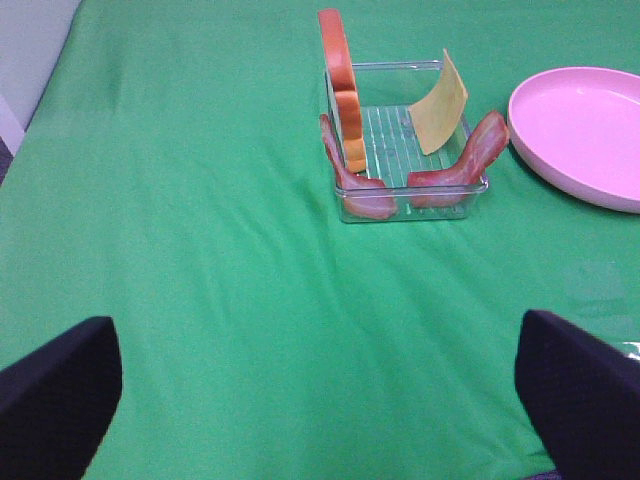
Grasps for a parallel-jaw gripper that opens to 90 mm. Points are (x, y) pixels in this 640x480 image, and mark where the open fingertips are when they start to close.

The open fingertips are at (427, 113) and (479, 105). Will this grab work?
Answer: Yes

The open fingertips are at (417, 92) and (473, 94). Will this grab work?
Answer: Yes

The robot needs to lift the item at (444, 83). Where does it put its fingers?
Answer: [[428, 76], [468, 126]]

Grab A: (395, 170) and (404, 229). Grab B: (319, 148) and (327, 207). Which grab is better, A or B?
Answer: A

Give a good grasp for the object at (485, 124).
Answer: [[415, 169], [417, 229]]

